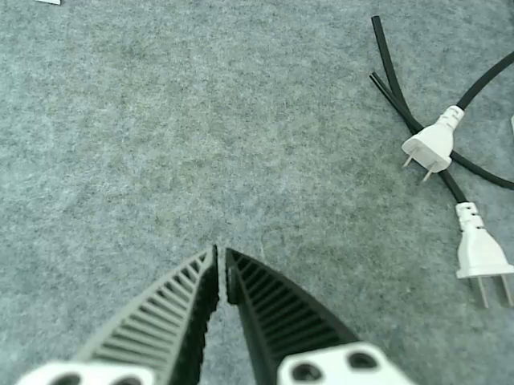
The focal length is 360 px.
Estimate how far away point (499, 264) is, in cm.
17.7
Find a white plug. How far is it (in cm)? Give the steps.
Location: (430, 146)
Endpoints: (425, 128), (451, 161)
Apparent size = sqrt((451 - 425)**2 + (161 - 128)**2) = 42 px
True size ~ 2.2 cm
Depth = focal length * true size / apparent size = 360 * 2.2 / 42 = 18.9 cm
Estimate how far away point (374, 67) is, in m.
0.232
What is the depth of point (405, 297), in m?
0.181
